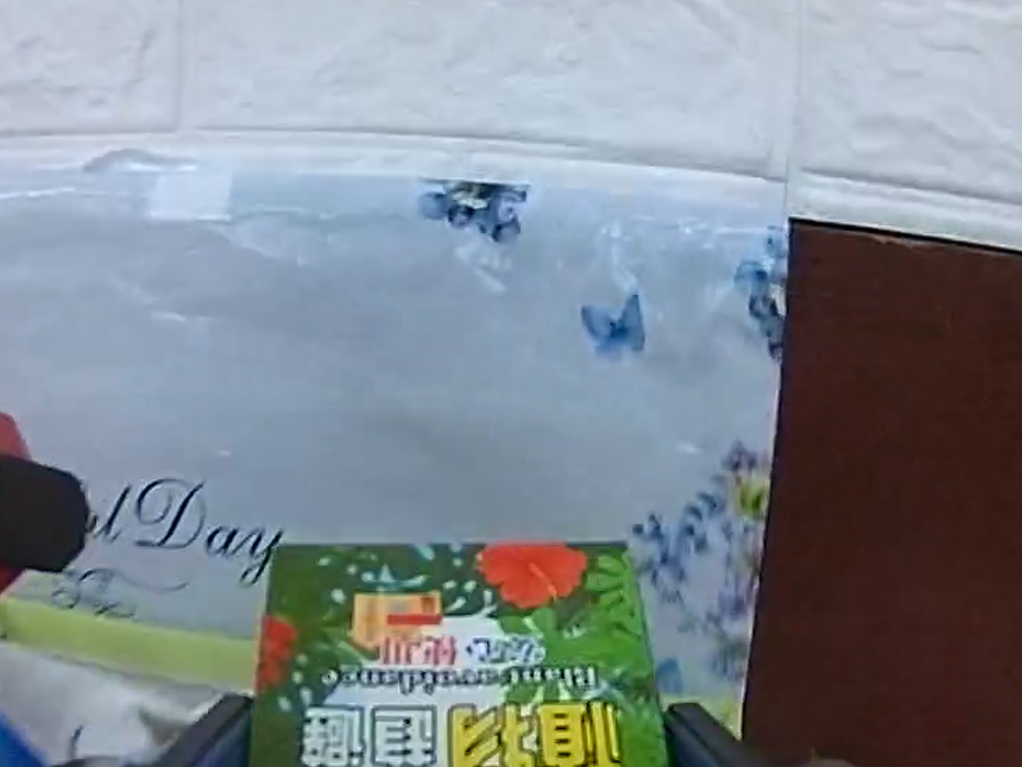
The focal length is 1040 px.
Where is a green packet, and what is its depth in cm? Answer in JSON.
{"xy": [457, 720], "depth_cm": 13.1}
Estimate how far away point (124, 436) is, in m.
0.343
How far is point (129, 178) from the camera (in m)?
0.325
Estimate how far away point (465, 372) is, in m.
0.312
